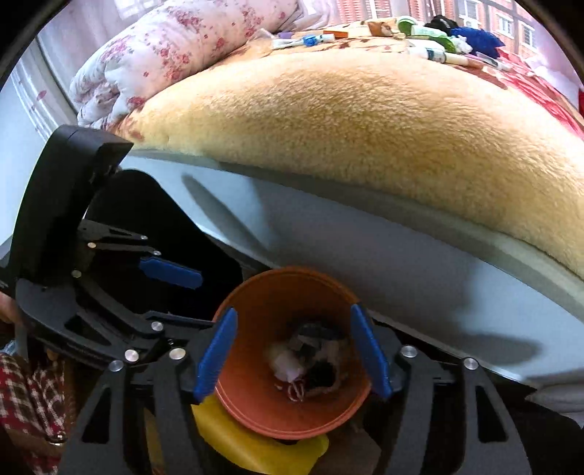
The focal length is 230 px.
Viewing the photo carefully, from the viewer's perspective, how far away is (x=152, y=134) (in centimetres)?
20.6

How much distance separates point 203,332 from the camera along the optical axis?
0.284ft

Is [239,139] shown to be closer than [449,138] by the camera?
No

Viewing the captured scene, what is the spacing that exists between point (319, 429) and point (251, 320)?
0.709ft

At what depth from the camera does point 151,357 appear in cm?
7.2

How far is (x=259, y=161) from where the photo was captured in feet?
0.51

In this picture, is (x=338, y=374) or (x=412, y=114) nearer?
(x=412, y=114)

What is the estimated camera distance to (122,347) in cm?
6.6

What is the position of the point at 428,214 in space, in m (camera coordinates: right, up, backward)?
(0.080, 0.023, -0.115)

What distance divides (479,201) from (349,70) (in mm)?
104

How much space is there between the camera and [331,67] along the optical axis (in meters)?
0.11

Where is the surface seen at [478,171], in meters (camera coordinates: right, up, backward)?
(0.085, 0.038, -0.072)

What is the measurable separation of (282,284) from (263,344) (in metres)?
0.15

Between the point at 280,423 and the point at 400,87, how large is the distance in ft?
1.23

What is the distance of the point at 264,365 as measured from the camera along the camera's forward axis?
41.0cm

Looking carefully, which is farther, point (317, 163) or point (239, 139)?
point (239, 139)

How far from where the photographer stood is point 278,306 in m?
0.40
